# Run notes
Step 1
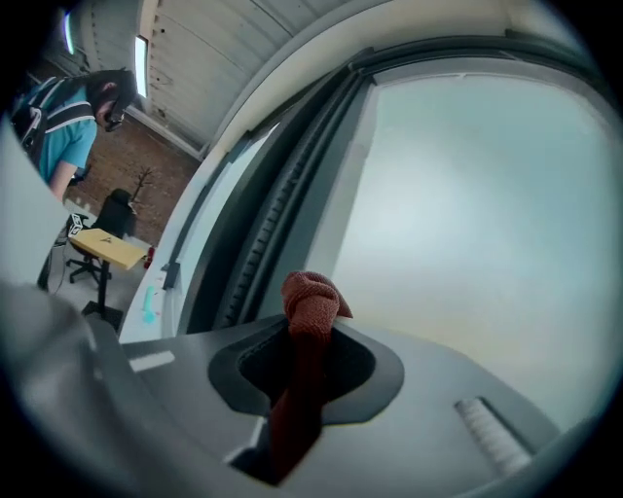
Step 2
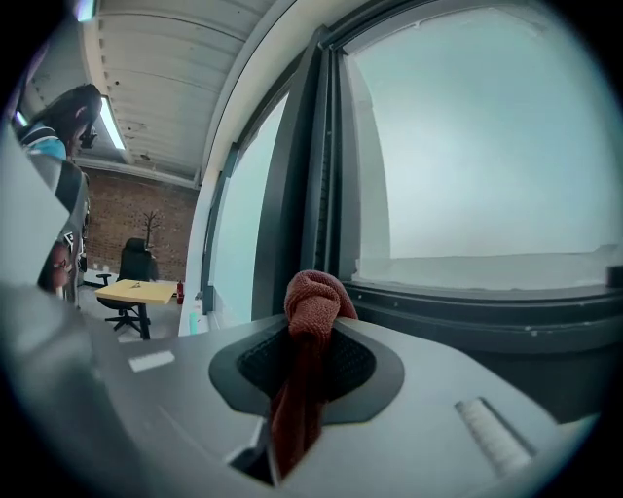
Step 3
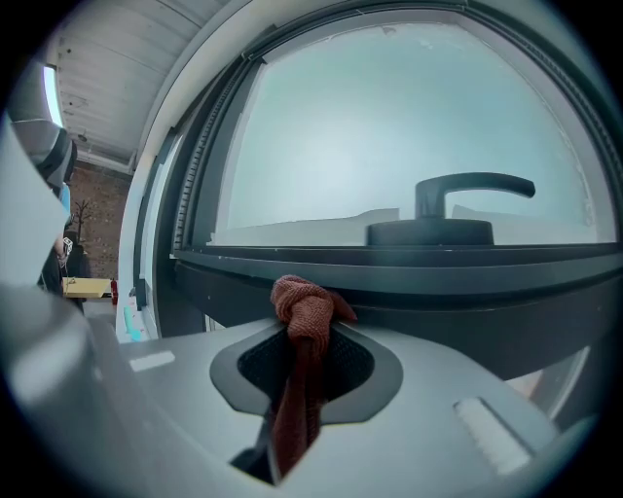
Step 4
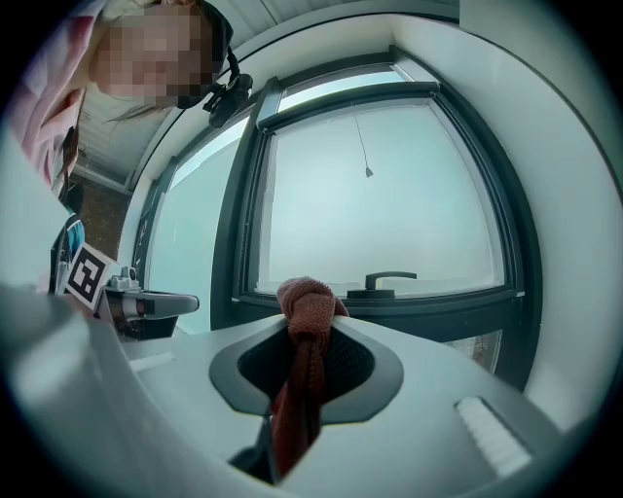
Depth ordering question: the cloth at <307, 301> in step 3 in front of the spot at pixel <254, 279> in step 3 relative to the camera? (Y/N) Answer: Y
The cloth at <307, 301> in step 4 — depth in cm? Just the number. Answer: 8.5
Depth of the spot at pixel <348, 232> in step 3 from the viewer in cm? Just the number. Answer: 16.8
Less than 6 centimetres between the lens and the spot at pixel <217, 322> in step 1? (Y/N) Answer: N
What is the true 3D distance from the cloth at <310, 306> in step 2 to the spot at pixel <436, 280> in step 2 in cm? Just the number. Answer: 15.6
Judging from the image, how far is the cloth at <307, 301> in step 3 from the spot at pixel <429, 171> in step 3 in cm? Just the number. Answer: 19.0
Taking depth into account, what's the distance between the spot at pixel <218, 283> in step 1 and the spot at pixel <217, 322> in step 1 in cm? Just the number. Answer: 4.9
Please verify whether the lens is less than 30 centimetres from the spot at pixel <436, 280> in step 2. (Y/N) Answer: Y
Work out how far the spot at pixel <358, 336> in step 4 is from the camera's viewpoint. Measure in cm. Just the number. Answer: 7.1
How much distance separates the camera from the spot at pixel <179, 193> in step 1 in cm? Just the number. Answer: 238.1
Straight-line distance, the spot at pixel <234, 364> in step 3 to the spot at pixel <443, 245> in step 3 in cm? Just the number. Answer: 14.6
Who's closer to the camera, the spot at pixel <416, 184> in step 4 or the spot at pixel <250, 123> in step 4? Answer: spot at pixel <416, 184> in step 4
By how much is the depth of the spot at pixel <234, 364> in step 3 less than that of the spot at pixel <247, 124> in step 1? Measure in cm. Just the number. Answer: 139.0
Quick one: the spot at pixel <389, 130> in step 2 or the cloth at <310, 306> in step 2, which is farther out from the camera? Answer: spot at pixel <389, 130> in step 2
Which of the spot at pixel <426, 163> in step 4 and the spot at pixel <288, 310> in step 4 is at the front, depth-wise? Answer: spot at pixel <288, 310> in step 4
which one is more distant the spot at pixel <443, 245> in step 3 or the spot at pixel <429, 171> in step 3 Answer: spot at pixel <429, 171> in step 3
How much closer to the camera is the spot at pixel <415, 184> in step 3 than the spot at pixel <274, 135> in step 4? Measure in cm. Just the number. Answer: 49.1
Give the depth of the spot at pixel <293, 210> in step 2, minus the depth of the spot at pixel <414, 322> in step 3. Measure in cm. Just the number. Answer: 11.2
